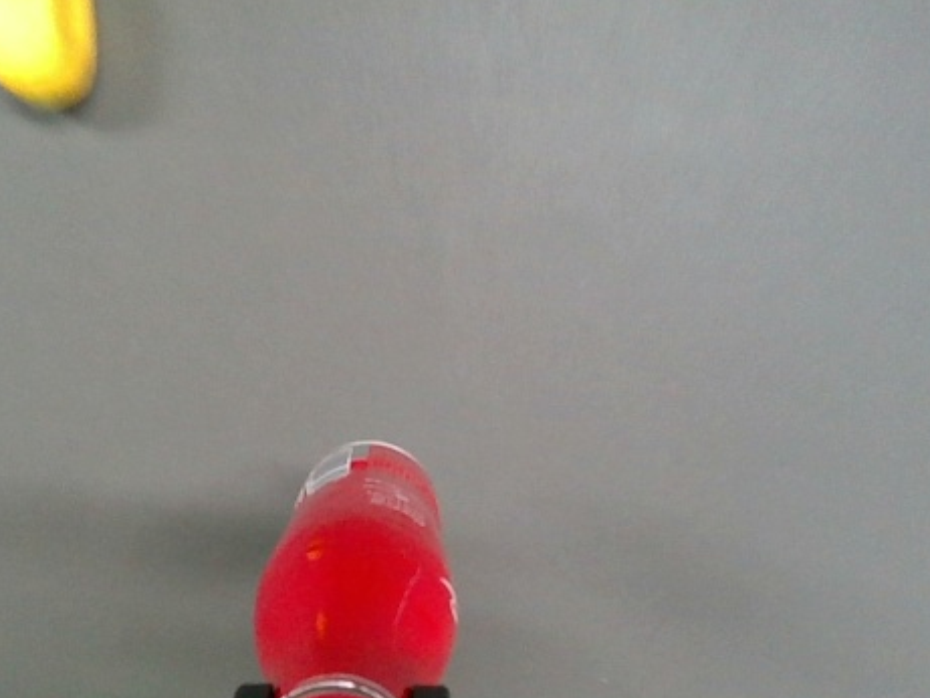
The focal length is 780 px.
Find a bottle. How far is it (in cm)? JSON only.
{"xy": [356, 608], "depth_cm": 15.9}
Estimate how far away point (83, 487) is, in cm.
44.8
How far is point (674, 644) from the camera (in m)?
0.46
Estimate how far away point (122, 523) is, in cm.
45.3
